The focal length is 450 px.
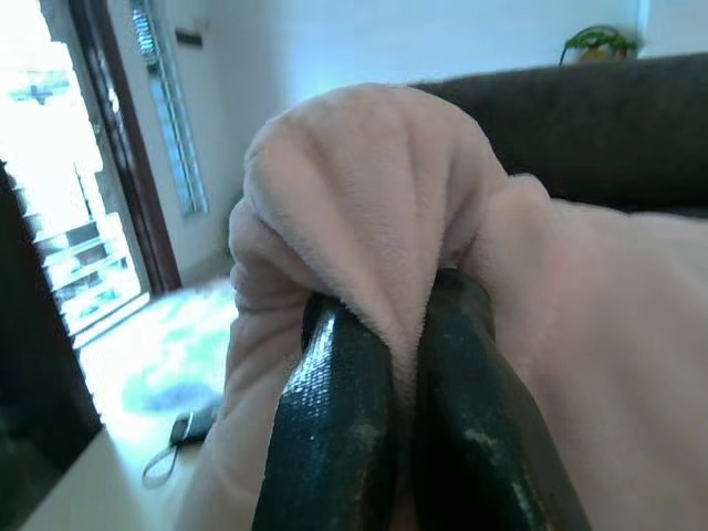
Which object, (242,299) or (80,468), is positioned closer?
(242,299)

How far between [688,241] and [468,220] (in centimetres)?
6.0

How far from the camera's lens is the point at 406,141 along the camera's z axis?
86mm

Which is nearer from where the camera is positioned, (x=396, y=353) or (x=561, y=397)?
(x=396, y=353)

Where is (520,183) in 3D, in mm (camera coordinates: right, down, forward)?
(40, -20, 111)

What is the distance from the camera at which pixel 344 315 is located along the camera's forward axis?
7.0cm

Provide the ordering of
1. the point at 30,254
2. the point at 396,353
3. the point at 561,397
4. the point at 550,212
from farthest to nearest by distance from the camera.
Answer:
the point at 30,254 → the point at 550,212 → the point at 561,397 → the point at 396,353

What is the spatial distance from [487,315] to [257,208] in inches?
1.81

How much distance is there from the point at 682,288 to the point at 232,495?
0.111 meters

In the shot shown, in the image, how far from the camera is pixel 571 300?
3.84 inches

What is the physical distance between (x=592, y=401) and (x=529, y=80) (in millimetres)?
795

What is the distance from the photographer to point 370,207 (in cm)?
7.7

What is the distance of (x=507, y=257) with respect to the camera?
99 mm

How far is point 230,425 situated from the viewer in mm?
115

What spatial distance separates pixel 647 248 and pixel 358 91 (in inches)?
3.12

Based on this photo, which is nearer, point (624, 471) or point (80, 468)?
point (624, 471)

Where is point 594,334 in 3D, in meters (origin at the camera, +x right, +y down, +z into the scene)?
(0.049, 0.014, 0.094)

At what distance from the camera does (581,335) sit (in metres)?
0.094

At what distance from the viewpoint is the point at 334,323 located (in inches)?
2.72

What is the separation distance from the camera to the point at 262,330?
115 mm

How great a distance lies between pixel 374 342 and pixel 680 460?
60mm

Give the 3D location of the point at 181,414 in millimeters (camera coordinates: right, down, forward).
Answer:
(-377, 318, 964)

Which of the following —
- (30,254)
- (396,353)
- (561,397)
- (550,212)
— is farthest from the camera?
(30,254)
